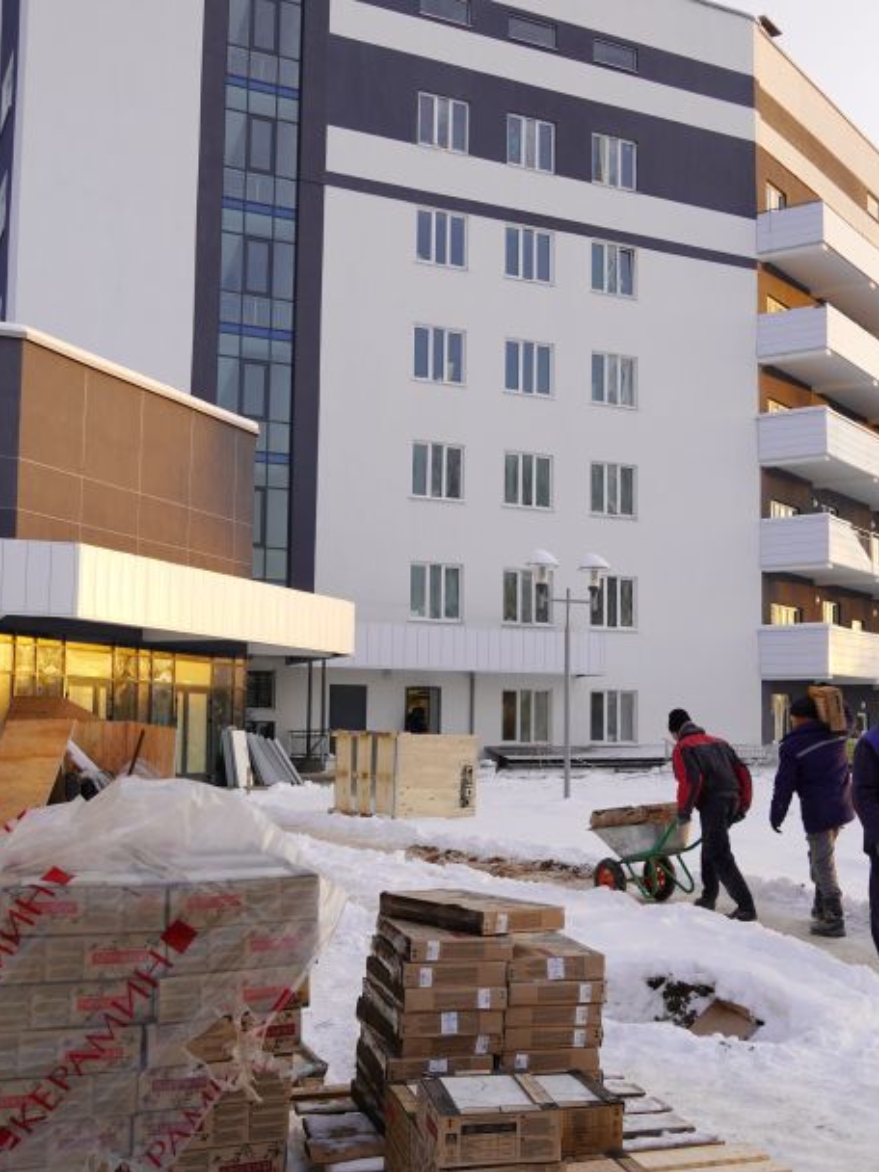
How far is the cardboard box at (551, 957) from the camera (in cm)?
523.0
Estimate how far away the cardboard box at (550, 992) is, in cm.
522.3
